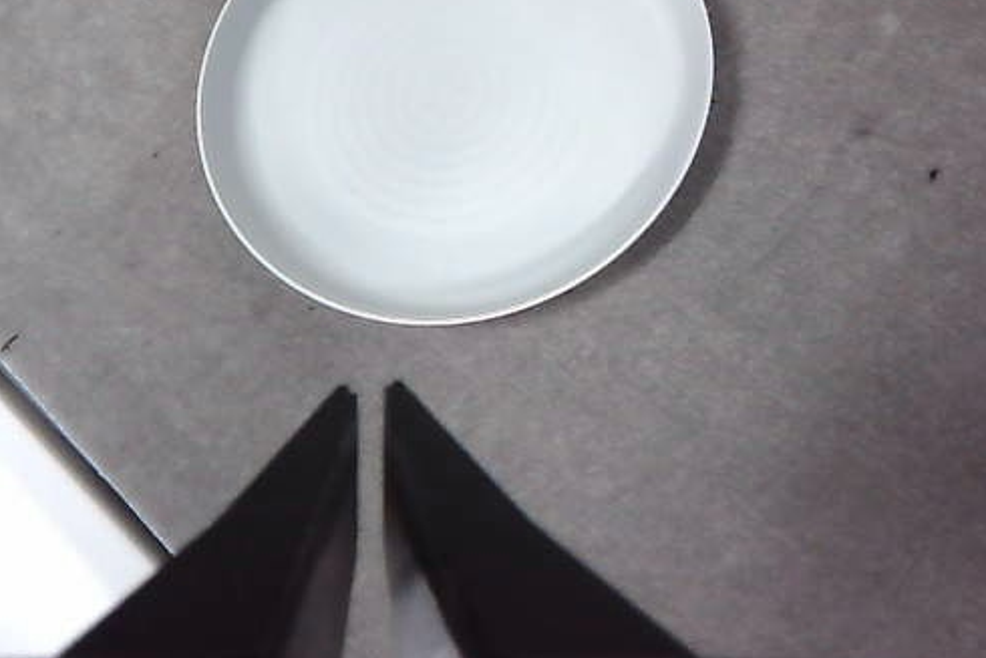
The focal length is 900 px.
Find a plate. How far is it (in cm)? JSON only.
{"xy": [455, 83], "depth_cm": 33.8}
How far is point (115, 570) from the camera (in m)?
0.31
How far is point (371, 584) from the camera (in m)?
0.29
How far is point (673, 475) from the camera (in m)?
0.28
